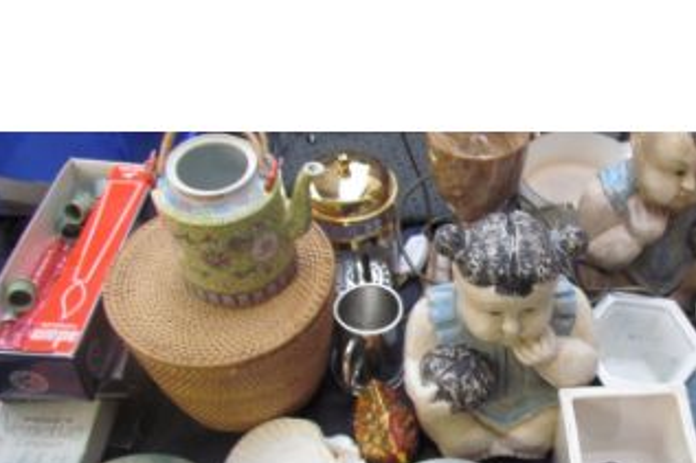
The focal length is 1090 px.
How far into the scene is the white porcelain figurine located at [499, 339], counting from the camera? Roughly 98.6cm from the viewpoint.
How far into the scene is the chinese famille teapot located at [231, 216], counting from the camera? Roughly 96.8cm from the viewpoint.
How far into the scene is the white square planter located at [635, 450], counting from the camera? Roughly 113.2cm from the viewpoint.
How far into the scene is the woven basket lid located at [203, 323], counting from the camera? Roughly 104.0cm from the viewpoint.
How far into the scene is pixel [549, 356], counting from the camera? Roughly 100.7cm from the viewpoint.
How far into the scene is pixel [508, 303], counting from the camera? Roughly 94.7cm from the viewpoint.
